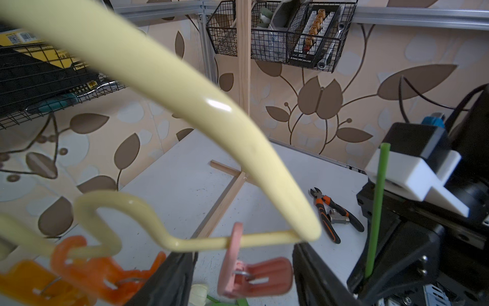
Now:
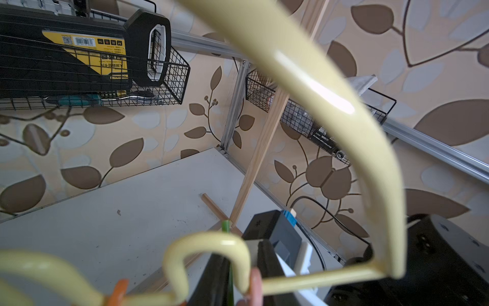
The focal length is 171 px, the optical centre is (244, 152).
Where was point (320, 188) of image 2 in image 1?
[315, 113]
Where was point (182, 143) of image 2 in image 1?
[174, 125]
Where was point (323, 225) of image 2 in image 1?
[328, 146]
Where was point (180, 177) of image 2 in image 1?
[185, 156]
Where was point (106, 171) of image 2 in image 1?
[116, 175]
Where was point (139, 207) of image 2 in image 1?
[159, 192]
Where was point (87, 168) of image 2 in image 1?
[99, 177]
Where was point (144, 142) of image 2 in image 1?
[138, 136]
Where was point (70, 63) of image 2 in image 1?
[29, 64]
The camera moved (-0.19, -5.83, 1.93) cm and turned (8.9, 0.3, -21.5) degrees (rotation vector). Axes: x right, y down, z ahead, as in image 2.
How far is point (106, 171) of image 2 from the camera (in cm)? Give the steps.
Same point in image 1: (116, 175)
Lens distortion: small
Without the rotation = (116, 175) rotated by (-8.9, -0.3, 21.5) degrees = (109, 152)
Shift in y = 152 - 171 = -19 px
Pixels from centre = 152 - 152 = 0 px
Depth = (focal length * move down - pixels from centre * move ahead) / shift = (171 * (-5.83) - 0 * 1.93) / (-19) = (-996.93 - 0) / (-19) = -996.93 / (-19) = 52.5 cm
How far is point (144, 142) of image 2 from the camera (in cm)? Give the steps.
Same point in image 1: (138, 136)
Lens distortion: small
Without the rotation = (138, 136) rotated by (-8.9, -0.3, 21.5) degrees = (147, 125)
Shift in y = 125 - 142 = -17 px
Pixels from centre = 125 - 152 = -27 px
Depth = (focal length * move down - pixels from centre * move ahead) / shift = (171 * (-5.83) - (-27) * 1.93) / (-17) = (-996.93 - (-52.11)) / (-17) = -944.82 / (-17) = 55.6 cm
